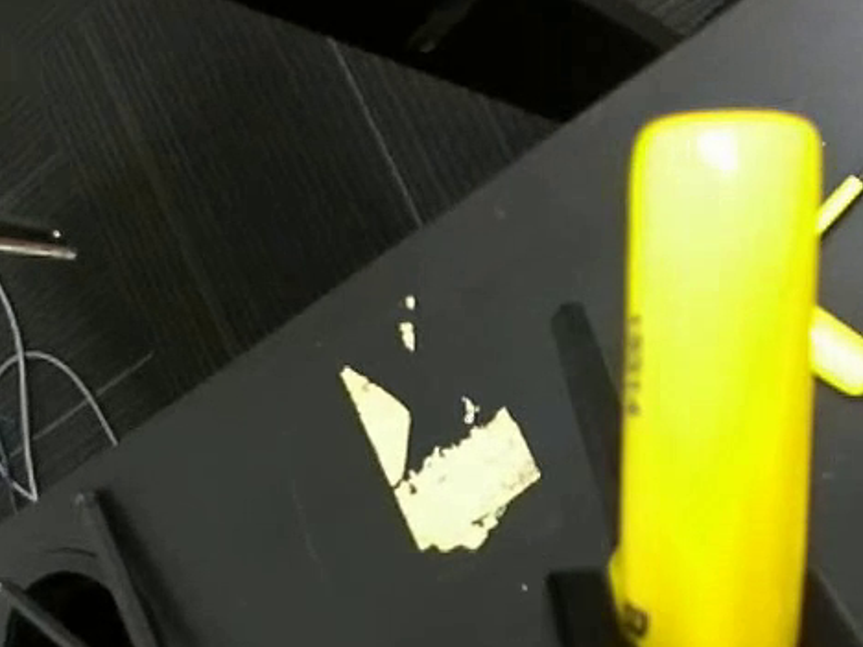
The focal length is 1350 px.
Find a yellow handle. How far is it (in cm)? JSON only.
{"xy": [723, 174], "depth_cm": 13.6}
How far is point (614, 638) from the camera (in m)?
0.148
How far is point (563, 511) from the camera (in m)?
0.410
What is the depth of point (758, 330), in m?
0.139
